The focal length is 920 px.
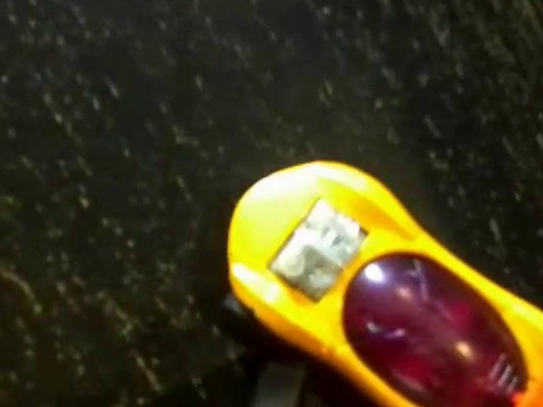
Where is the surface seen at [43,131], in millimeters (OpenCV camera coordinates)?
(-38, -12, 164)

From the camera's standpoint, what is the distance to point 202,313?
0.540 ft

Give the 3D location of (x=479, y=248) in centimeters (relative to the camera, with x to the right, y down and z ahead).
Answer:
(4.0, 0.9, 17.4)

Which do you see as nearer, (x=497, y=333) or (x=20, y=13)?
(x=497, y=333)

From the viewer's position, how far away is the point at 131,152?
6.54 inches

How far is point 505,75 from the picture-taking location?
178 millimetres

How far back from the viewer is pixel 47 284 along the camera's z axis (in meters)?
0.161

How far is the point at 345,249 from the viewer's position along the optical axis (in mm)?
150

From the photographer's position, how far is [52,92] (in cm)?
16.5

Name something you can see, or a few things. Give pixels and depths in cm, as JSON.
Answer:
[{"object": "yellow toy car", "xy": [420, 334], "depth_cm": 14.4}]

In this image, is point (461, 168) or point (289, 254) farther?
point (461, 168)

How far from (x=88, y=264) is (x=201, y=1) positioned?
0.168 feet

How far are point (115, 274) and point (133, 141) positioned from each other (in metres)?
0.023

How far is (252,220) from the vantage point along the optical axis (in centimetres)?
15.5

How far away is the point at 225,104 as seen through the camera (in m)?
0.170

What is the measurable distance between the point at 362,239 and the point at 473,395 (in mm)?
31

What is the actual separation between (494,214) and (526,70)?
1.15 inches

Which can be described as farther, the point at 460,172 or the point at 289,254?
the point at 460,172
